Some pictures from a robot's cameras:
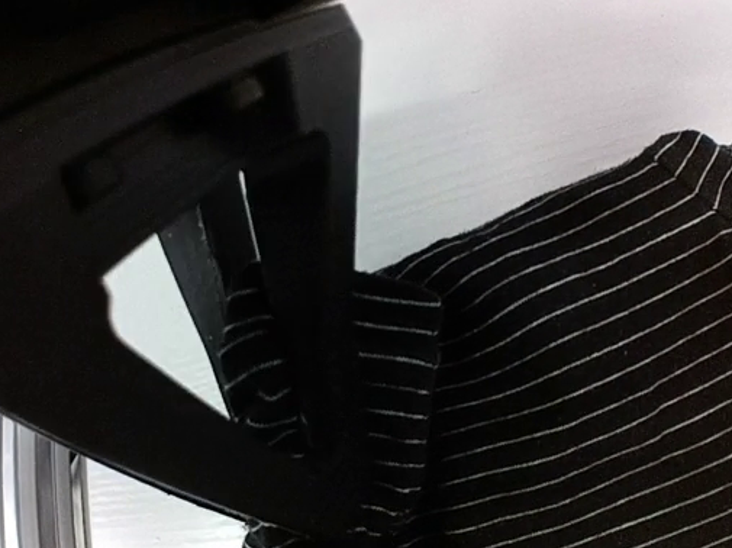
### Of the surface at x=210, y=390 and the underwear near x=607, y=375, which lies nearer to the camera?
The underwear near x=607, y=375.

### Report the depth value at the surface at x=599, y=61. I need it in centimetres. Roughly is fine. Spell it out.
Fourteen centimetres.

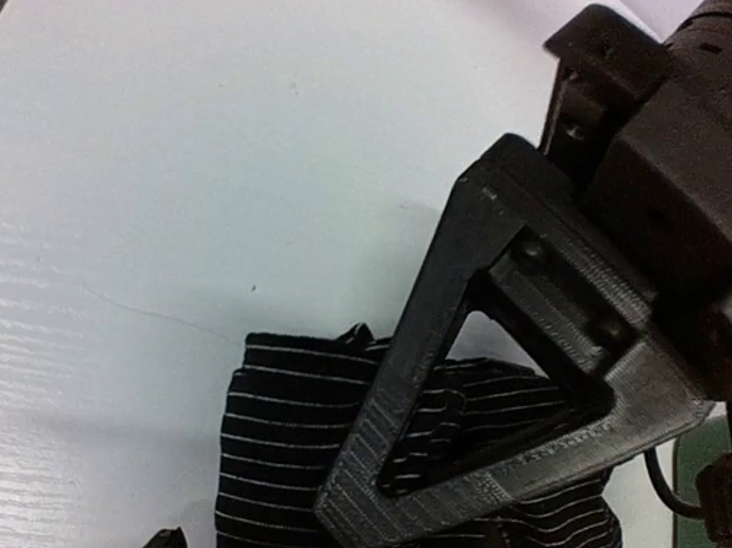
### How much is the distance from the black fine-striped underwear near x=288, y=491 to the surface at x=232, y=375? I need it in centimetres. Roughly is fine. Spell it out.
Three centimetres.

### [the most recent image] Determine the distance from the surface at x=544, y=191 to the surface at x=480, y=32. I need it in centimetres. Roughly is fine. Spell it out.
Twenty-one centimetres.

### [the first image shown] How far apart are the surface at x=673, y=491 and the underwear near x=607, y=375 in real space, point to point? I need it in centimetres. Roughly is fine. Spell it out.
Three centimetres.

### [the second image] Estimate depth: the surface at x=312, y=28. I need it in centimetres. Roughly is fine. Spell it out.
Nineteen centimetres.

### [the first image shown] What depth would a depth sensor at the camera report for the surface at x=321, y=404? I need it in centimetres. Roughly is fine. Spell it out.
Seven centimetres.

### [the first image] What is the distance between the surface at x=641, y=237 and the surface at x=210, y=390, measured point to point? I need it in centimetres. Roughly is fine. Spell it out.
Twelve centimetres.

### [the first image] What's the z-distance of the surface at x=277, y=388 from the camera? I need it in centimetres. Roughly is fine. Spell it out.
Eight centimetres.

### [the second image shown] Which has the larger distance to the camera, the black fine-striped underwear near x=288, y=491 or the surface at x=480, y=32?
The surface at x=480, y=32.

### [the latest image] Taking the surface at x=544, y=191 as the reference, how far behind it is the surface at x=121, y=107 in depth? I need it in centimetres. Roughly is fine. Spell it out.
Five centimetres.

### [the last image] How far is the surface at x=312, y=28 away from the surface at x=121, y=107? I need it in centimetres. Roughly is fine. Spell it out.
Nine centimetres.

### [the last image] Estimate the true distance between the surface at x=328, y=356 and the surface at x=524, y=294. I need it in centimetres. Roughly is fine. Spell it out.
Seven centimetres.

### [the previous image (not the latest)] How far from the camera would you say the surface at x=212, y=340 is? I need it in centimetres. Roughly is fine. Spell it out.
Eight centimetres.

